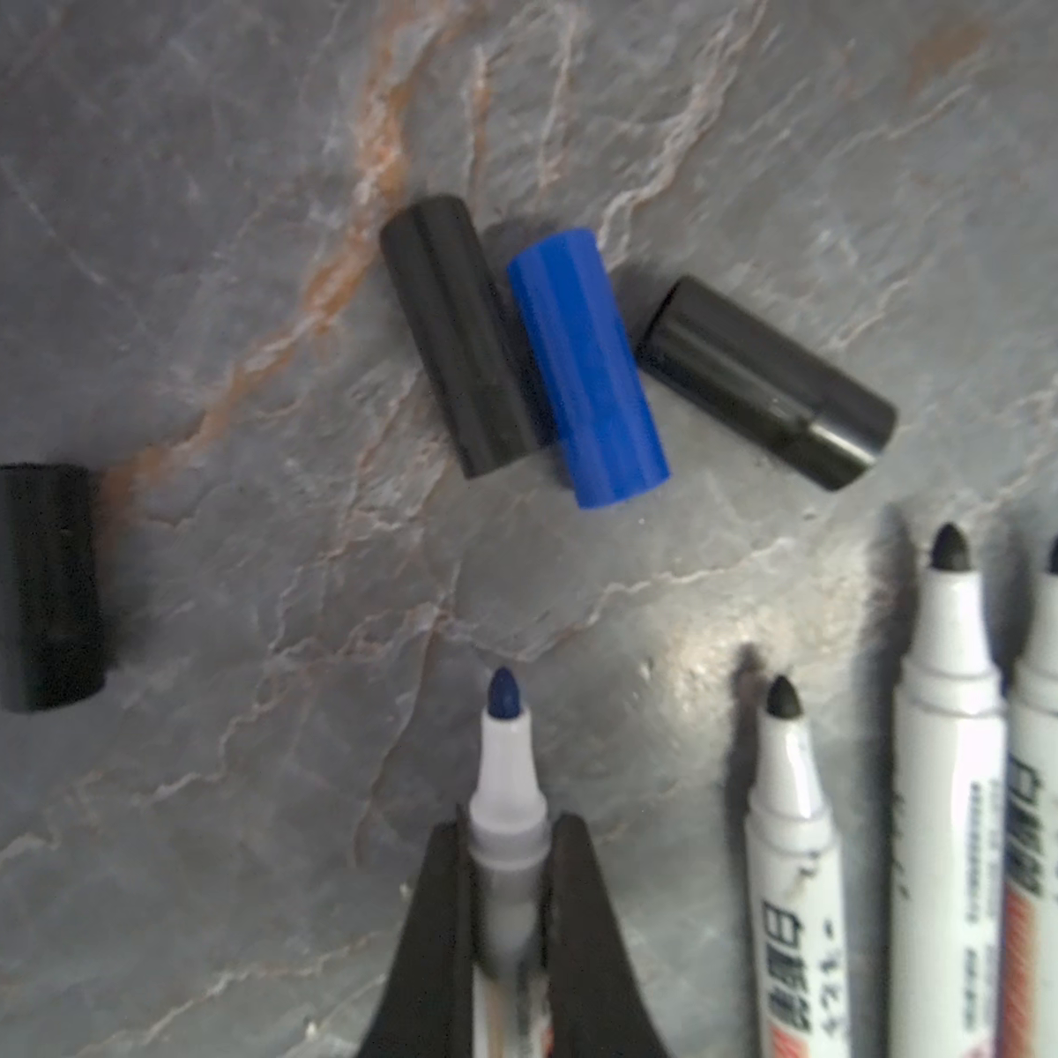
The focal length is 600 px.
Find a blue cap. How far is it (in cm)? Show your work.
Pixel: (586, 367)
Edge pixels: (543, 381), (632, 354)
Apparent span = sqrt((632 - 543)^2 + (381 - 354)^2) = 93 px
Physical span ≈ 1.2 cm
Depth = focal length * physical span / apparent span = 600 * 1.2 / 93 = 7.7 cm
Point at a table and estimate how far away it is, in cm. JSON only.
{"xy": [4, 274], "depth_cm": 9.1}
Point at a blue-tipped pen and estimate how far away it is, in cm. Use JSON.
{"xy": [504, 778], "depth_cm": 8.3}
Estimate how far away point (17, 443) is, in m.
0.095
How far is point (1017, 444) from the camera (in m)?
0.091
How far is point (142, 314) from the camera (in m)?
0.091
